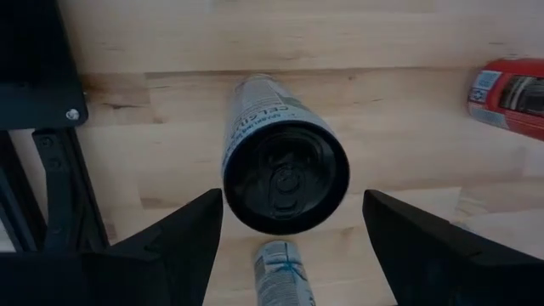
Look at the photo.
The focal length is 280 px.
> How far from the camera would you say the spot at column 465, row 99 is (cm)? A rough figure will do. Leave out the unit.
29
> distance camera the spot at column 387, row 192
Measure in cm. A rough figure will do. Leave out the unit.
32
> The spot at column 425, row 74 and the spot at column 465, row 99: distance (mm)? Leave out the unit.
57
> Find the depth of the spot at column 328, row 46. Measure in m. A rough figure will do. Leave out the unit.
0.25
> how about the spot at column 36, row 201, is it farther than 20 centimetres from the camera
Yep.
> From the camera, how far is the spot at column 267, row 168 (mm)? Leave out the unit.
116
